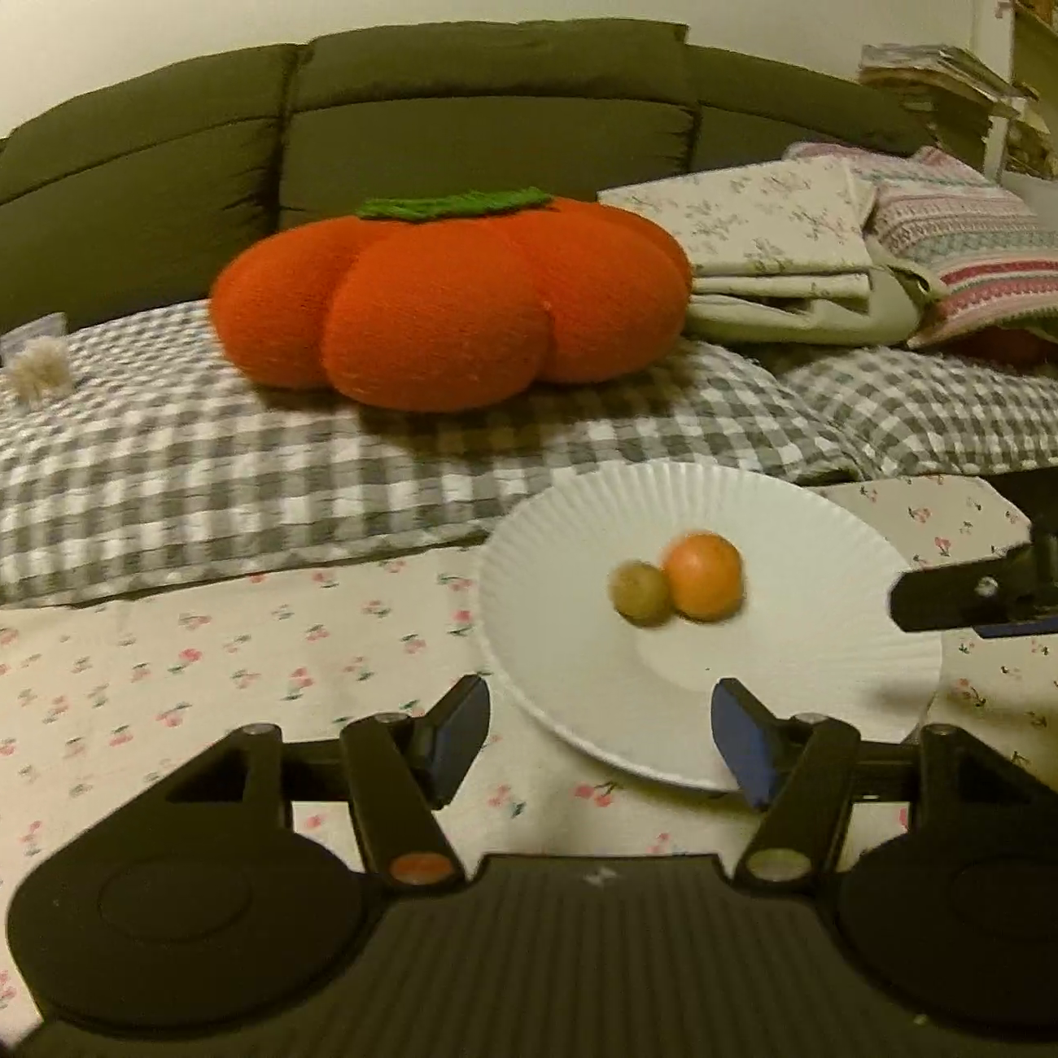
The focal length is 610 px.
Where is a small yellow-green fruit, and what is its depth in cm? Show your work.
Location: (640, 592)
Opposite edges: (633, 560), (645, 626)
Size in the image = sqrt((645 - 633)^2 + (626 - 560)^2) = 67 px
Physical size: about 3.2 cm
Depth = focal length * physical size / size in the image = 610 * 3.2 / 67 = 29.1 cm
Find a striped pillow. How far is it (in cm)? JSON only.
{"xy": [893, 245], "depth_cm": 54.6}
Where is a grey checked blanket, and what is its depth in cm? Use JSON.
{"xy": [201, 456], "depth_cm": 29.9}
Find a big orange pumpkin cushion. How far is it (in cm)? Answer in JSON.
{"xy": [453, 302], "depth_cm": 29.4}
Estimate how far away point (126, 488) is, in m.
0.278
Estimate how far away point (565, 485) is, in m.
0.324
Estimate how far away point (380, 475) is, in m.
0.323
